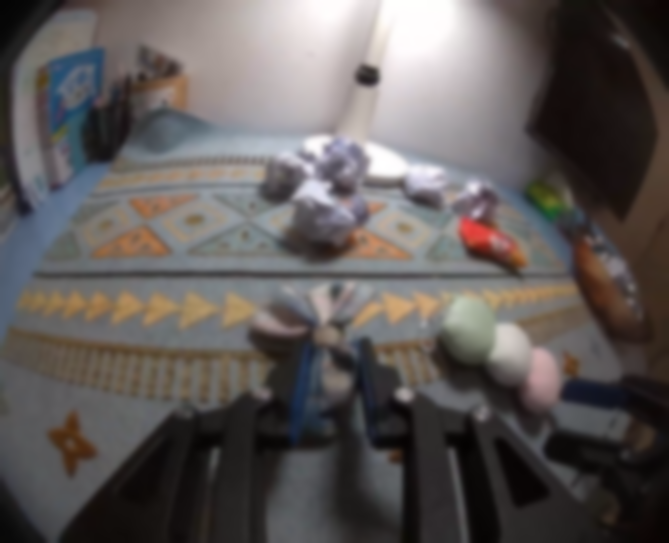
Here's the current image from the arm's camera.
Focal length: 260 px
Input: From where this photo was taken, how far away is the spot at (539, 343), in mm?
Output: 172 mm
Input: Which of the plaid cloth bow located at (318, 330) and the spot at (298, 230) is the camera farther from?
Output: the spot at (298, 230)
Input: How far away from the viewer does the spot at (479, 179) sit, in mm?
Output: 288 mm
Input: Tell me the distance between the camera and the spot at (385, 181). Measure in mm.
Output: 290 mm
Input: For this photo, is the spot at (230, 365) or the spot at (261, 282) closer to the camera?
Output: the spot at (230, 365)
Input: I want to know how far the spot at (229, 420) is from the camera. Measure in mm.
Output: 64 mm
